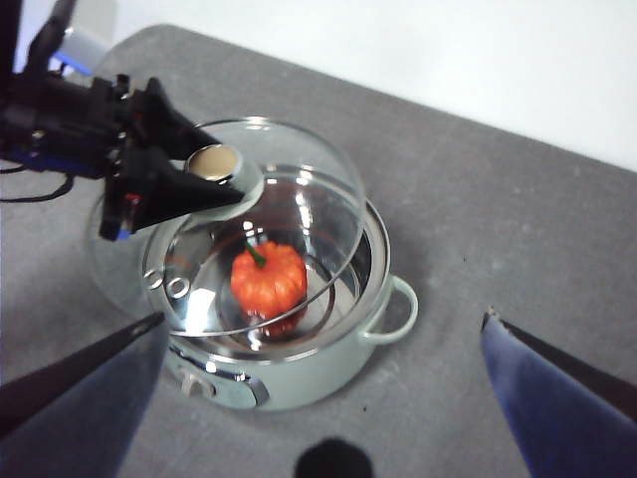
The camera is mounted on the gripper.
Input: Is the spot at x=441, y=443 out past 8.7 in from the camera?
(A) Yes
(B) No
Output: A
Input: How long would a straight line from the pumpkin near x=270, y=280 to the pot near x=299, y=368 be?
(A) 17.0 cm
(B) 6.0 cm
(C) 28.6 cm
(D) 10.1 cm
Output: D
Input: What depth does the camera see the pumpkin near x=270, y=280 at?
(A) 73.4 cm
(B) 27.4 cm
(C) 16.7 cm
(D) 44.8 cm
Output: D
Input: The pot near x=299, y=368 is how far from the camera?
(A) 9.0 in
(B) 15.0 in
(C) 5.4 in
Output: B
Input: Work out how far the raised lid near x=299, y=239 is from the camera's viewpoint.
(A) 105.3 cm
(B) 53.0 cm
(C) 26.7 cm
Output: B
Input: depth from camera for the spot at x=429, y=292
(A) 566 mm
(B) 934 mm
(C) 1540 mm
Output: A
